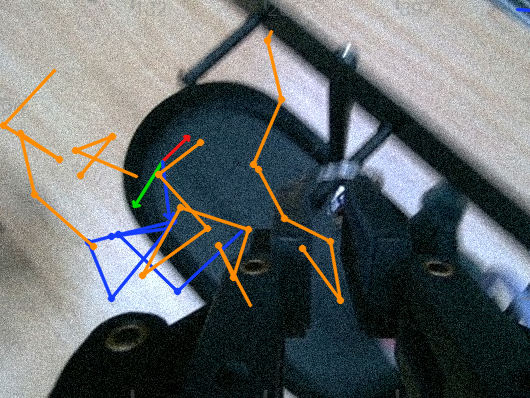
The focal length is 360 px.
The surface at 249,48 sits 35 centimetres from the camera.
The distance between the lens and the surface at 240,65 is 35 centimetres.
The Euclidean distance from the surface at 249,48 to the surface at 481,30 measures 22 centimetres.
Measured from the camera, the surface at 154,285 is 31 centimetres away.
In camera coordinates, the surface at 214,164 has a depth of 32 centimetres.
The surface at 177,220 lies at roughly 32 centimetres from the camera.
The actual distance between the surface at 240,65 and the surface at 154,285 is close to 21 centimetres.
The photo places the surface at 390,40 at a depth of 33 centimetres.
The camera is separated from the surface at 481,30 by 32 centimetres.
